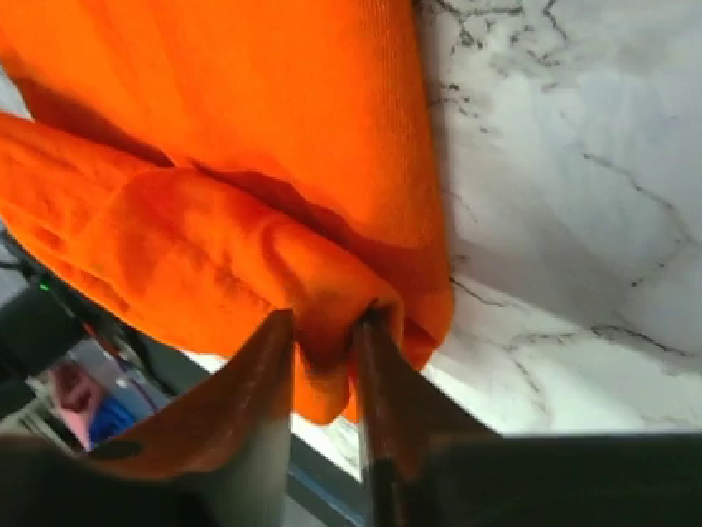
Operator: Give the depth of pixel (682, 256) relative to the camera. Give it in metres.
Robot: Somewhere near 0.107 m.
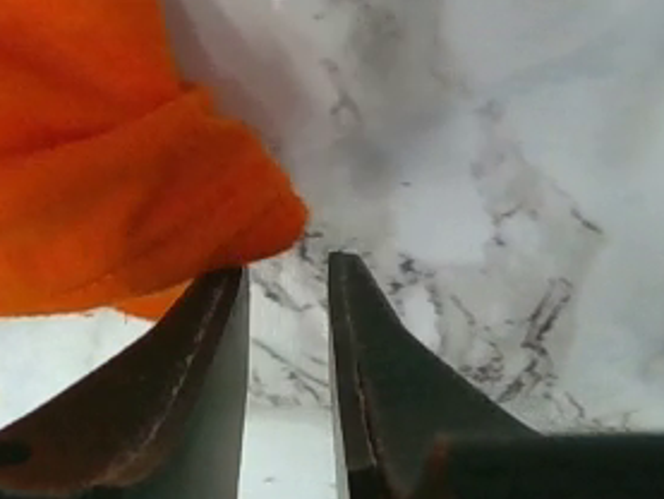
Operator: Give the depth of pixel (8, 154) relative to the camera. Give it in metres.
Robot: Somewhere near 0.132 m.
